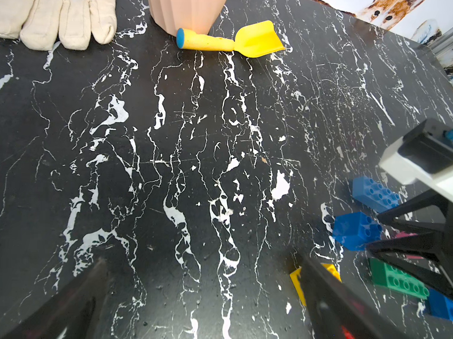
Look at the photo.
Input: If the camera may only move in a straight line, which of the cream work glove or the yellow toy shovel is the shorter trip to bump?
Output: the cream work glove
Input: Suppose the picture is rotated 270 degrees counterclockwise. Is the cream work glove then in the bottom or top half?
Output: top
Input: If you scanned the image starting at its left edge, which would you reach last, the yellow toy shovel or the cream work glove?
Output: the yellow toy shovel
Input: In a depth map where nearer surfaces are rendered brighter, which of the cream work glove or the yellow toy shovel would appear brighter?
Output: the cream work glove
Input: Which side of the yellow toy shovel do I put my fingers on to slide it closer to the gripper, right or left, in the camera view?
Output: right
